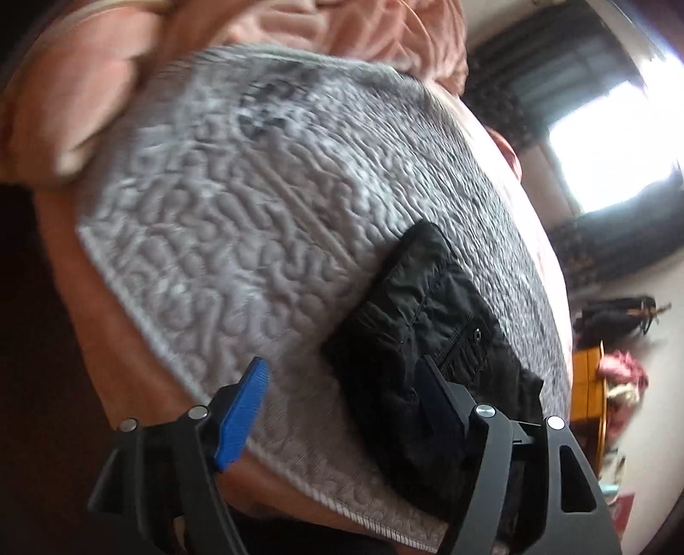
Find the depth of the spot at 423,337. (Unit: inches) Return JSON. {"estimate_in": 7.7}
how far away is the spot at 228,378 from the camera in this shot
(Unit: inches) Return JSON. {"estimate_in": 5.7}
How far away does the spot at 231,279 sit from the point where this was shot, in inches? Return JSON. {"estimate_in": 6.5}
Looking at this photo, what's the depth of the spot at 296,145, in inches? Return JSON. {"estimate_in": 8.3}
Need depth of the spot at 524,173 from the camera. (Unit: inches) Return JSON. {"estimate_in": 89.5}
